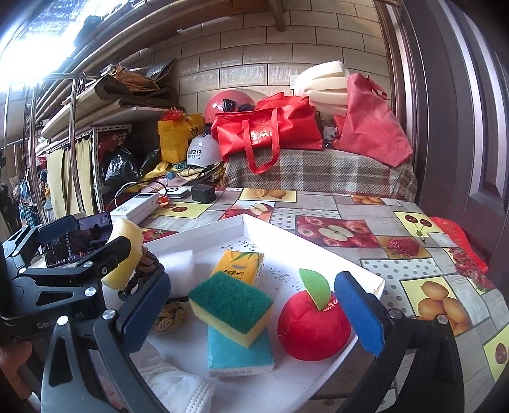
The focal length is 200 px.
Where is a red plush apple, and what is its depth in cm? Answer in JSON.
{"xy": [313, 326], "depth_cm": 12.5}
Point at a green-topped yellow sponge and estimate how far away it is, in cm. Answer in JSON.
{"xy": [231, 307], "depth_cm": 13.2}
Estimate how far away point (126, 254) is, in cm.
12.2
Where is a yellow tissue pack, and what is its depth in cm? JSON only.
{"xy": [239, 265], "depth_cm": 22.0}
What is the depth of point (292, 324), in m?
0.13
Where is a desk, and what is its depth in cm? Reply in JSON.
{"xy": [366, 203], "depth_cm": 47.0}
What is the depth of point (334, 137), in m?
0.70
